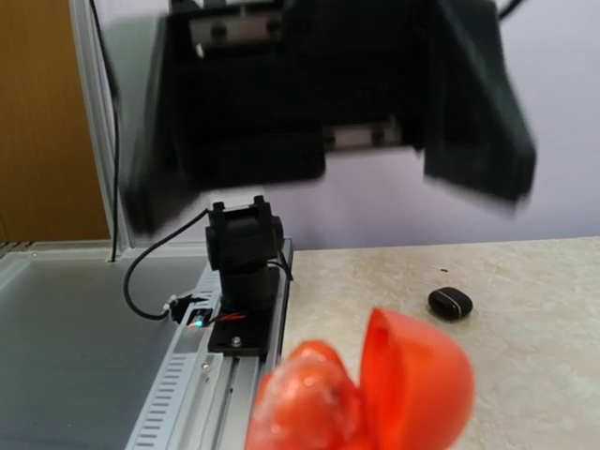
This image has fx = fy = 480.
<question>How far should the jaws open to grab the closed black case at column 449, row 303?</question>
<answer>About 5.5 cm across.</answer>
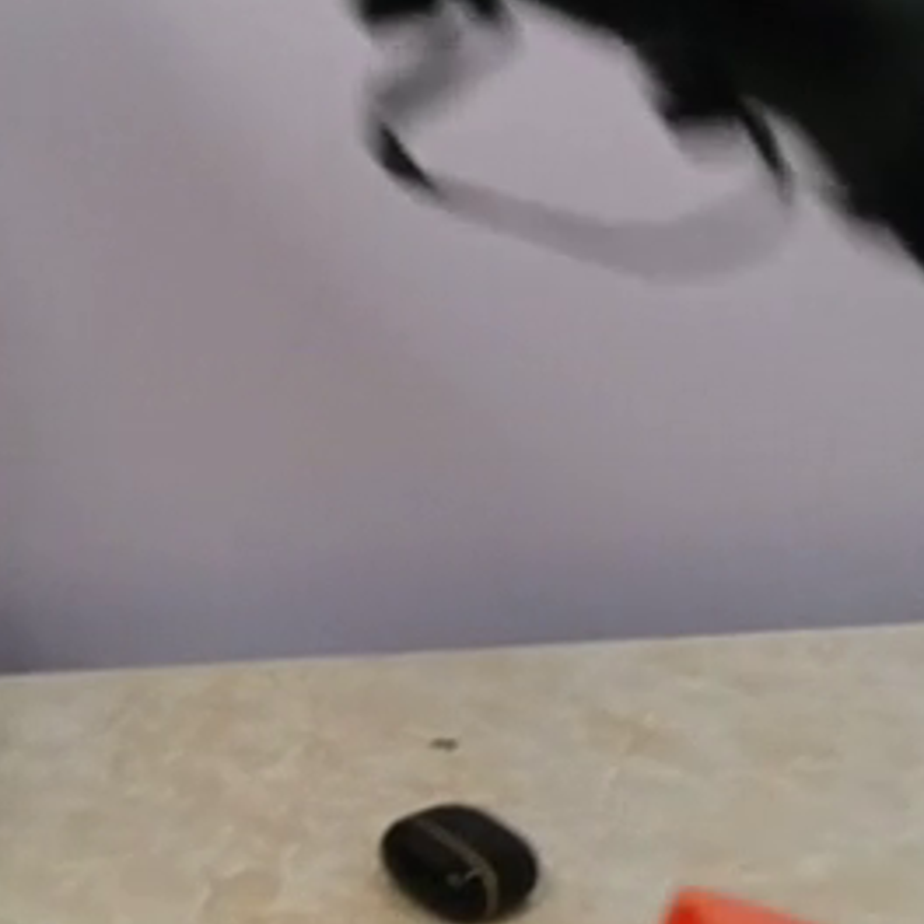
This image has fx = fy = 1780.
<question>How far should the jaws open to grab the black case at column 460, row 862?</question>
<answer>About 5.5 cm across.</answer>
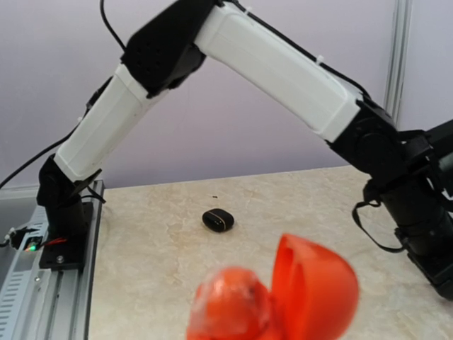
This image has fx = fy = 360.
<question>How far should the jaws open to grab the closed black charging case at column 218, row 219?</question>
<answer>About 5.4 cm across.</answer>
